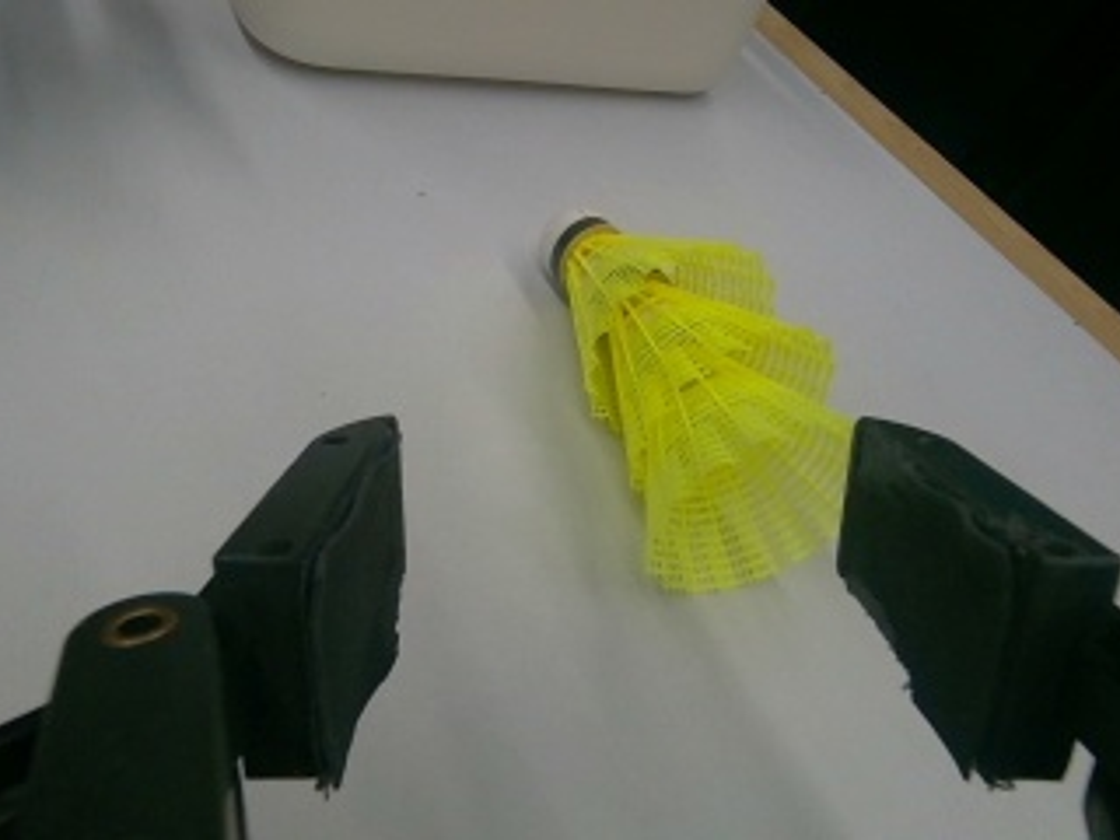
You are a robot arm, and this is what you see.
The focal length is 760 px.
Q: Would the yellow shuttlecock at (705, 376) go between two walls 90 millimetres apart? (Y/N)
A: Y
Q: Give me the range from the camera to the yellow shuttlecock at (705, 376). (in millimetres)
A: 188 millimetres
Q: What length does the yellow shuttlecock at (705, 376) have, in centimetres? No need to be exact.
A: 10 centimetres
